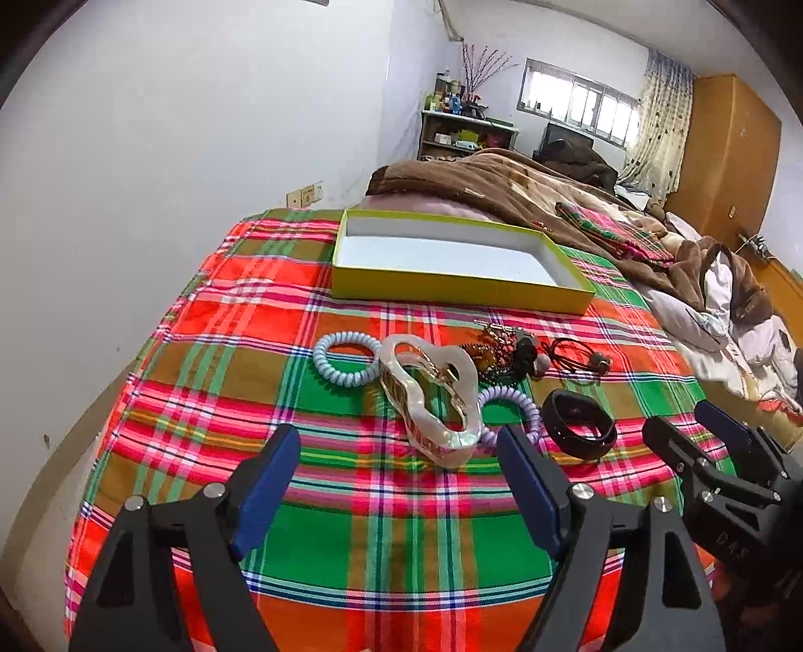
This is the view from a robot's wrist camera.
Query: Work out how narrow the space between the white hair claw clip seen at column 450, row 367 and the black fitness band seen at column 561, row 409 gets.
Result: 5.1 centimetres
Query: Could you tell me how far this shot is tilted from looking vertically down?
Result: 50°
